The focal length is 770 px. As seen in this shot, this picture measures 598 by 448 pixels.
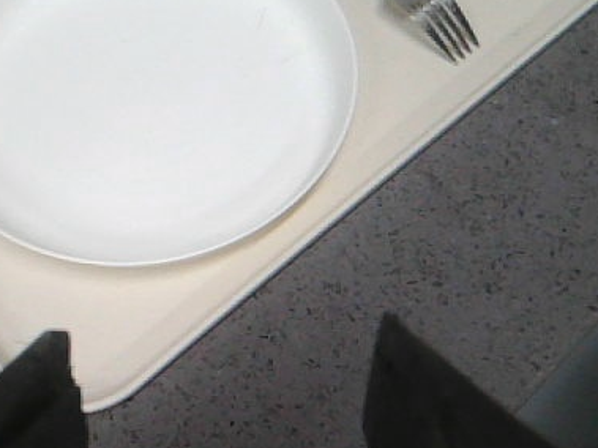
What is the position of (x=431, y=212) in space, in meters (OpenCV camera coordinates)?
(0.053, -0.005, 0.320)

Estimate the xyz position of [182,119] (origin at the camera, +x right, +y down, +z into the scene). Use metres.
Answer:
(-0.051, -0.046, 0.334)

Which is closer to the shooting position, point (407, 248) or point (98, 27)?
point (407, 248)

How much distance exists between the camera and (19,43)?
1.152ft

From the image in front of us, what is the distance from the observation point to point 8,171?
31.9 cm

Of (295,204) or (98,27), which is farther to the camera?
(98,27)

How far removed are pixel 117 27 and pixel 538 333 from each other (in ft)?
0.742

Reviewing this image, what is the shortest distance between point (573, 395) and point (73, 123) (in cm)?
22.6

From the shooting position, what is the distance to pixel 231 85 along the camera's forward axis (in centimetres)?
34.3

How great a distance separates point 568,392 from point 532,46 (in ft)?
0.505

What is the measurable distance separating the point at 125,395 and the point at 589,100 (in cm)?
23.1

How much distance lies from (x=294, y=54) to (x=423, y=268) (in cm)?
11.4

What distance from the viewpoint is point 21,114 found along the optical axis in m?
0.333

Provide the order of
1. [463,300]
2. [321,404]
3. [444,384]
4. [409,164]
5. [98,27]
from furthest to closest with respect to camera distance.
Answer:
[98,27], [409,164], [463,300], [321,404], [444,384]

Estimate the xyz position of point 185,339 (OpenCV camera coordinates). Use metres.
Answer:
(-0.042, 0.043, 0.285)

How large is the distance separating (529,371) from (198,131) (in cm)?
16.2

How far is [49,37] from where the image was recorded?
1.159ft

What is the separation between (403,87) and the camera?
1.138 feet

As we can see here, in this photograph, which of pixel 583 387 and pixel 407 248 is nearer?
pixel 583 387

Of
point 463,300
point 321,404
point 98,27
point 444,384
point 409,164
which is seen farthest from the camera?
point 98,27

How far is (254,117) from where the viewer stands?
0.335 metres

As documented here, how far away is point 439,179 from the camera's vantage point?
327mm

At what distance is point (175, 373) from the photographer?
0.935ft
